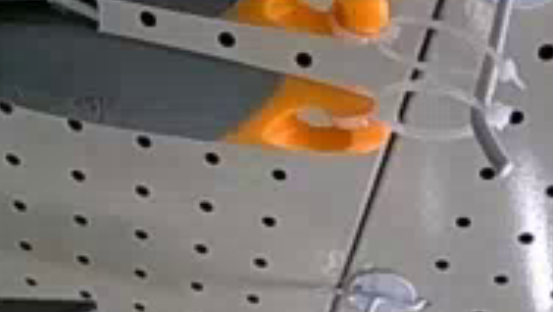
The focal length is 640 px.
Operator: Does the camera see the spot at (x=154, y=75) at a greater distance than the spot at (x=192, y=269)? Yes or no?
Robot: No
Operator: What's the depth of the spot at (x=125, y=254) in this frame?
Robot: 32.9 cm
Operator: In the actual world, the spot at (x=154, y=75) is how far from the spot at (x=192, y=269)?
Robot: 20.2 cm
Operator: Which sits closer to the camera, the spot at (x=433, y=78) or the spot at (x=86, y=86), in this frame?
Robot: The spot at (x=86, y=86)
